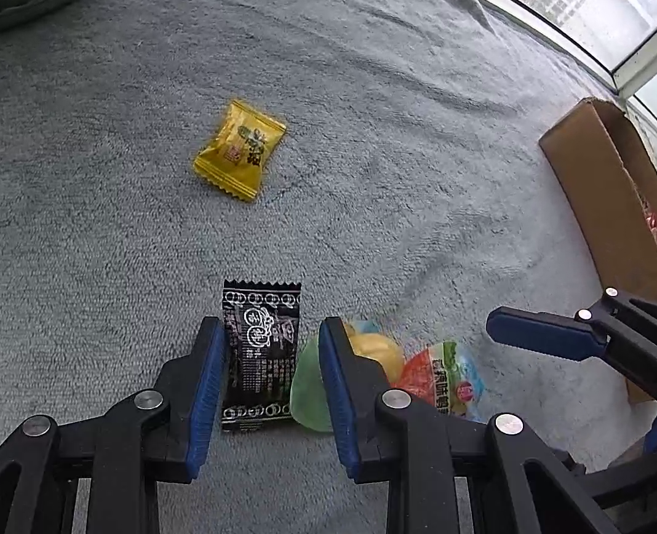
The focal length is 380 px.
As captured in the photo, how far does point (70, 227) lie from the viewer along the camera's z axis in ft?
0.371

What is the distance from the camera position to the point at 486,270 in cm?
19.3

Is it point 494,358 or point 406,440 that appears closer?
point 406,440

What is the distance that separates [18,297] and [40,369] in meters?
0.027

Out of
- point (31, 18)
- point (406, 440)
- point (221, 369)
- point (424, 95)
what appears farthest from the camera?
point (424, 95)

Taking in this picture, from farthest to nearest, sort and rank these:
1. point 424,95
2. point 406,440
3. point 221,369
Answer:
point 424,95 → point 221,369 → point 406,440

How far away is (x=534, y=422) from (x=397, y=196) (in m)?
0.148

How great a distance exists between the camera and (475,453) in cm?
7.2

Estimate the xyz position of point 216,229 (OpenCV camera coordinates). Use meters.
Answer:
(-0.042, -0.014, 0.138)

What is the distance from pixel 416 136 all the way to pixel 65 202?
0.603ft

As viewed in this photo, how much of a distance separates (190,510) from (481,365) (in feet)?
0.463

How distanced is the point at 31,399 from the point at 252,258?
0.317 ft

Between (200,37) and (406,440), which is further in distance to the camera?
(200,37)

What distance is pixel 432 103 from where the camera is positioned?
22.8cm

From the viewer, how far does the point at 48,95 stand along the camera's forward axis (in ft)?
0.398

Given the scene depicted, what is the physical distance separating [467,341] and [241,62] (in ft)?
0.592

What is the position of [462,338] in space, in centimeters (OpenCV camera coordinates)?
(6.5, 3.5, 17.1)

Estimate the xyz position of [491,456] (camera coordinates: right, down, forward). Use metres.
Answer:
(0.036, 0.041, 0.069)

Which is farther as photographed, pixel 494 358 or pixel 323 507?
pixel 494 358

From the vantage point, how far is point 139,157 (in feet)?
0.436

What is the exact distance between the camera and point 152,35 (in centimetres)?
15.5

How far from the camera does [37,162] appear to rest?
11.1 centimetres

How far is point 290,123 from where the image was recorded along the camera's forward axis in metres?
0.171
